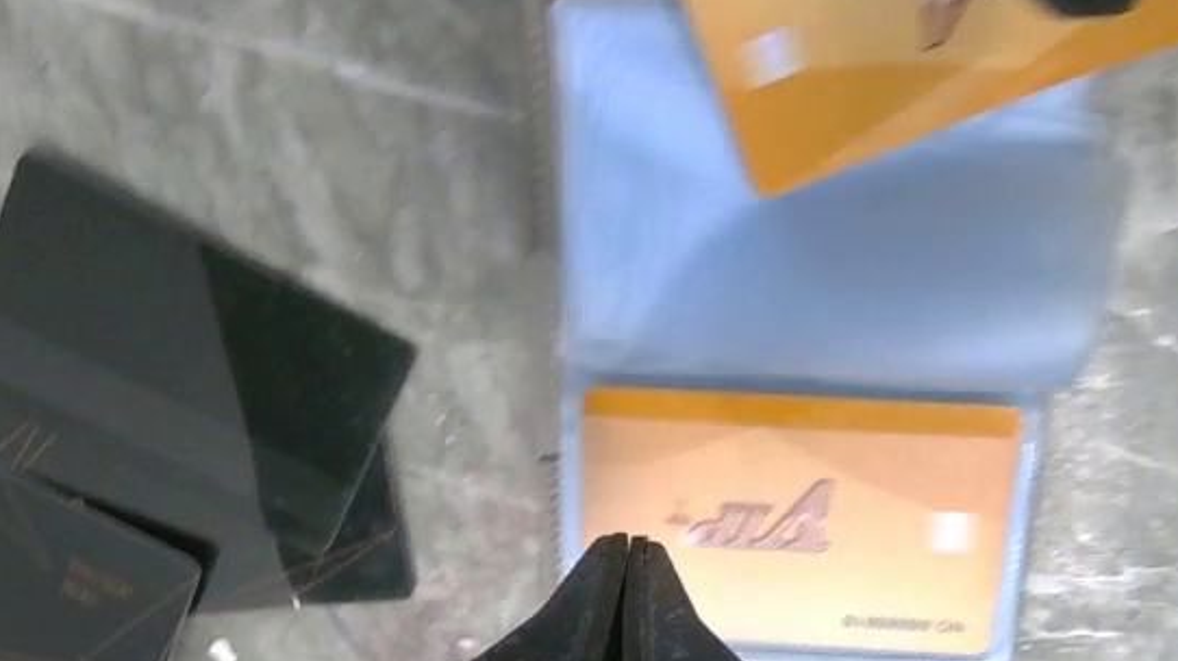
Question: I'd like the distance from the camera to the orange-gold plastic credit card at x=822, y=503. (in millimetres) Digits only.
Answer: 188

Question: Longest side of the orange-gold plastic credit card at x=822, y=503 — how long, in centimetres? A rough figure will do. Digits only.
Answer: 9

